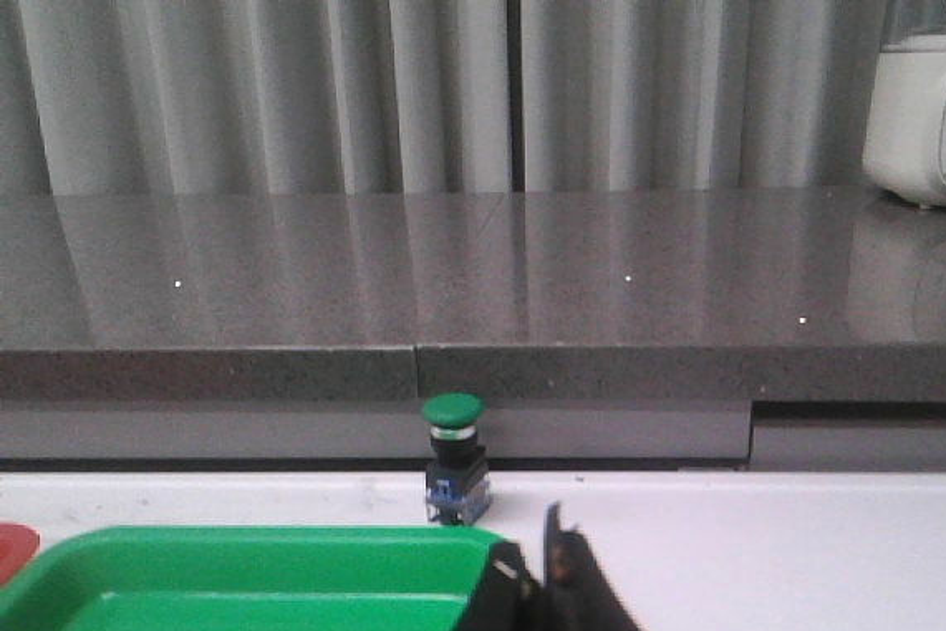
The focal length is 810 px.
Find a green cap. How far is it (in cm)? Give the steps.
Position in the image: (454, 409)
Opposite edges: (423, 410), (481, 410)
Span in pixels = 481 - 423 = 58 px
Real span ≈ 3.5 cm
Distance = focal length × real span / span in pixels = 810 × 3.5 / 58 = 48.9 cm
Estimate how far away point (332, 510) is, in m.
0.54
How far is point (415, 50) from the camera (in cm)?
107.9
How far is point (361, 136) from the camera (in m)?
1.12
